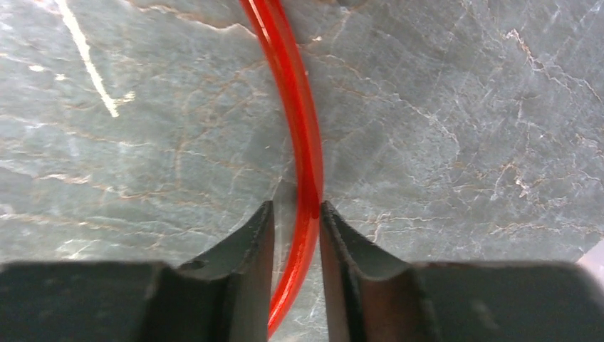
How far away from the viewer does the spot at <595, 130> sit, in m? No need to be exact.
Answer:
0.20
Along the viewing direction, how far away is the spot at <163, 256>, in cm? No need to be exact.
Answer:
15
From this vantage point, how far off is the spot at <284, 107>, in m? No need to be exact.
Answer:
0.14
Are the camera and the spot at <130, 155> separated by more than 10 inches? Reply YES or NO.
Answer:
NO
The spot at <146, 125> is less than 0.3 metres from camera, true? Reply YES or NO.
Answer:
YES
